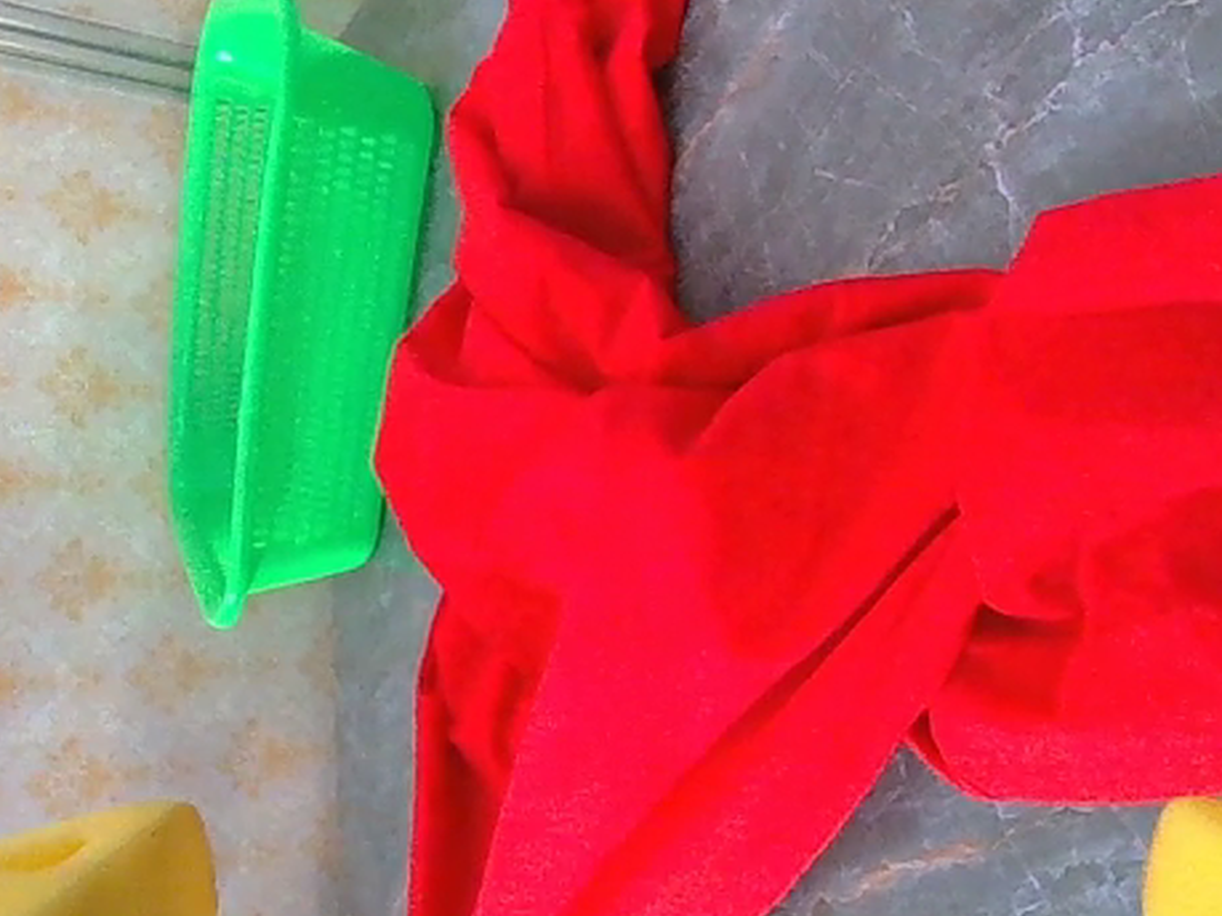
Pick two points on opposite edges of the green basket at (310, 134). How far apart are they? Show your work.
Real size ≈ 31.0 cm
Opposite edges: (273, 586), (318, 36)
Apparent size = √((318 - 273)² + (586 - 36)²) = 552 px
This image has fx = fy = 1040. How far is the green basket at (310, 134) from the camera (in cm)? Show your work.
Depth = focal length · real size / apparent size = 1040 · 31.0 / 552 = 58.4 cm
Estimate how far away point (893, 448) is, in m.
0.272
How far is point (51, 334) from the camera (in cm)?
75.8
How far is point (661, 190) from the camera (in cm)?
40.2
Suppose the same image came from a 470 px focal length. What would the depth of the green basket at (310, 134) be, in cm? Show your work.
Depth = focal length · real size / apparent size = 470 · 31.0 / 552 = 26.4 cm
